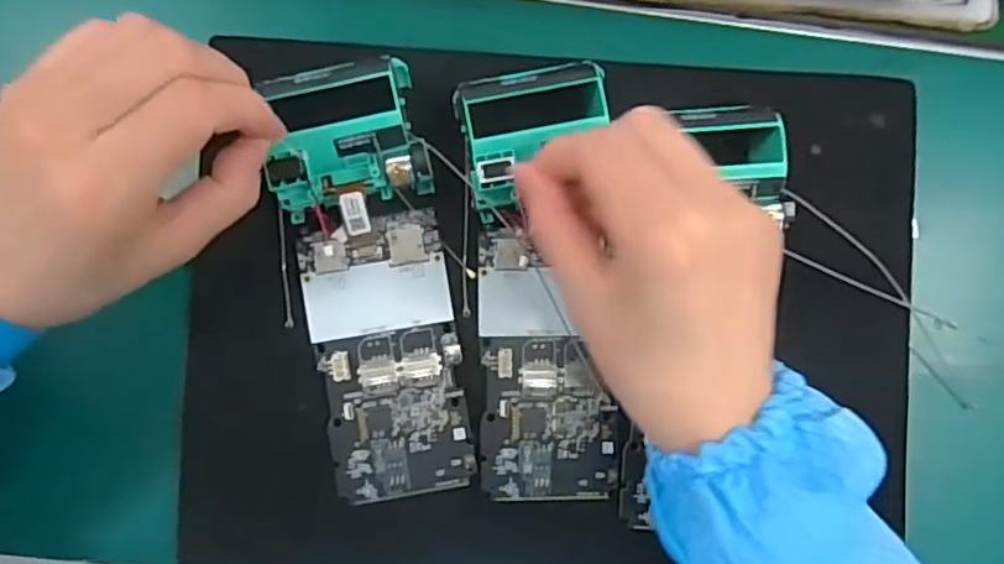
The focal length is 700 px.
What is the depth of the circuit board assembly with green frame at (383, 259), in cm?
31.9
